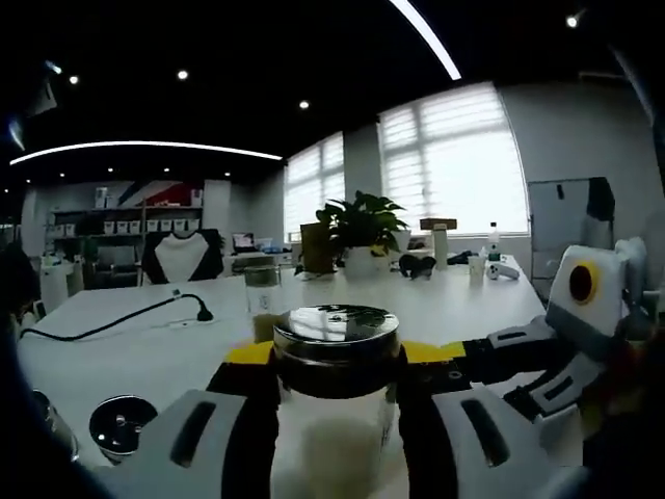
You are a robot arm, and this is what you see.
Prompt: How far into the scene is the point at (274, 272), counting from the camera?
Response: approx. 30.0cm

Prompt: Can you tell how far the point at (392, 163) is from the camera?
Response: approx. 257.1cm

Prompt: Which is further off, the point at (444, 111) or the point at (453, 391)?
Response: the point at (444, 111)

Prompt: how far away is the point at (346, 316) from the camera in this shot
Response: approx. 10.7cm

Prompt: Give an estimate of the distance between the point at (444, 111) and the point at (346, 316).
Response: approx. 276.5cm

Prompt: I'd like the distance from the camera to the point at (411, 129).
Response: approx. 231.8cm

